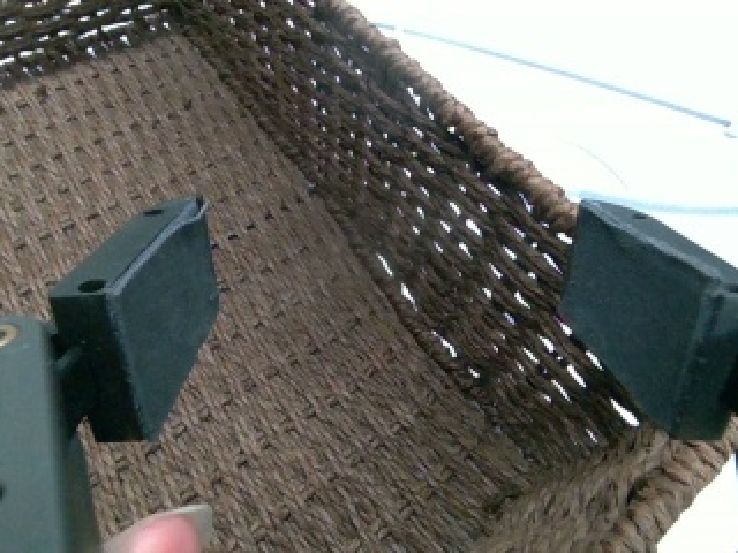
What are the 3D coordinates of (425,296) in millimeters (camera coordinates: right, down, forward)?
(26, 9, 233)

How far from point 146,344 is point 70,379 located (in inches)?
0.49

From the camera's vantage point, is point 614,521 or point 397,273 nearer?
point 614,521

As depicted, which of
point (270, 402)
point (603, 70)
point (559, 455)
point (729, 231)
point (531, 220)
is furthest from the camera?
point (603, 70)

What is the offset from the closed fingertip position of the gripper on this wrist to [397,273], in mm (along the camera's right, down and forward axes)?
(11, 3, 137)

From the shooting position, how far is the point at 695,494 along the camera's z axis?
0.105 metres

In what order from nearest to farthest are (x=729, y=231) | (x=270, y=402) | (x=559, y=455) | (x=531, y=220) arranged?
(x=531, y=220) < (x=559, y=455) < (x=270, y=402) < (x=729, y=231)

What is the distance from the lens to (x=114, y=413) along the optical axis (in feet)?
0.257

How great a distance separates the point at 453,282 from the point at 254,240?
0.370 ft

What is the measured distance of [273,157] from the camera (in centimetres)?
29.5

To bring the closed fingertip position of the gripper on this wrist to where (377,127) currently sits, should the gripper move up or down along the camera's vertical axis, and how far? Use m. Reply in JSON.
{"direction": "up", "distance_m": 0.055}

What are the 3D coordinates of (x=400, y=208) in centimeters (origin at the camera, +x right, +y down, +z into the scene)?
(1.3, -2.9, 21.7)

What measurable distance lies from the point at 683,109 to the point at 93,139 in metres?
0.404

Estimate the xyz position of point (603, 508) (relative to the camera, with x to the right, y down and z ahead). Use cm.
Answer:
(5.5, 5.4, 11.7)

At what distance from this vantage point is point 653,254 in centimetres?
8.7

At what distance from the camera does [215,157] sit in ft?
0.954

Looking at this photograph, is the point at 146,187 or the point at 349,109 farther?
the point at 146,187

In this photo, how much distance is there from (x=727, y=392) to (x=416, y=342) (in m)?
0.167

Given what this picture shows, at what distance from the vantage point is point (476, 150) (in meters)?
0.157

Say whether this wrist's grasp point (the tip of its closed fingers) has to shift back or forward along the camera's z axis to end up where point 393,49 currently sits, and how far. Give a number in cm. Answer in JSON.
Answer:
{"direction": "forward", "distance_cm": 6.6}

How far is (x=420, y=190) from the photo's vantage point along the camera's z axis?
0.642 feet

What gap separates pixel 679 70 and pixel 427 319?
327 millimetres

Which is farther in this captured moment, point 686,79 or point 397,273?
point 686,79

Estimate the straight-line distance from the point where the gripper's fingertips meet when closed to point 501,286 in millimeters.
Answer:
84

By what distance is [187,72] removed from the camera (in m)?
0.325

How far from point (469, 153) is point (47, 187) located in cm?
23.1

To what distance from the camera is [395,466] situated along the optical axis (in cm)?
21.1
